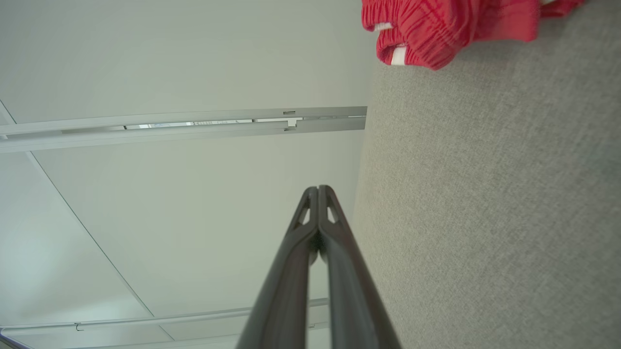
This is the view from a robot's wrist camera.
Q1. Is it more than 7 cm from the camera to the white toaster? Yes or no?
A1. white toaster not visible

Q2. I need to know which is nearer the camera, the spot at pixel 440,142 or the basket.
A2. basket not found

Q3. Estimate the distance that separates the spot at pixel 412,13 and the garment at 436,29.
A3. 1.9 cm

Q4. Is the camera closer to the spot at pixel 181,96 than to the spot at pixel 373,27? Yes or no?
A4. no

